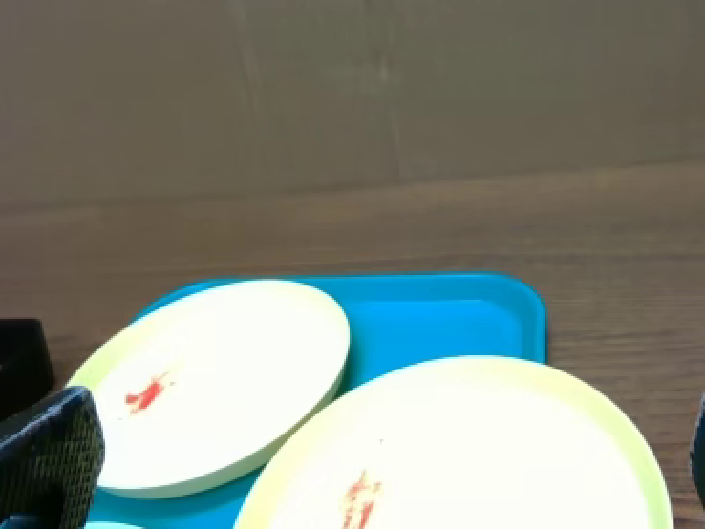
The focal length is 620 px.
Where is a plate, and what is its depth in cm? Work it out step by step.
Position in the image: (478, 447)
Opposite edges: (281, 449), (648, 449)
Size in pixels = 648 − 281 = 367 px
Real size ≈ 17.6 cm
Depth = focal length × real size ÷ size in pixels = 620 × 17.6 ÷ 367 = 29.7 cm
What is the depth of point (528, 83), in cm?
58.1
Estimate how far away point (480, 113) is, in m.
0.60
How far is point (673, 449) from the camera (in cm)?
30.3
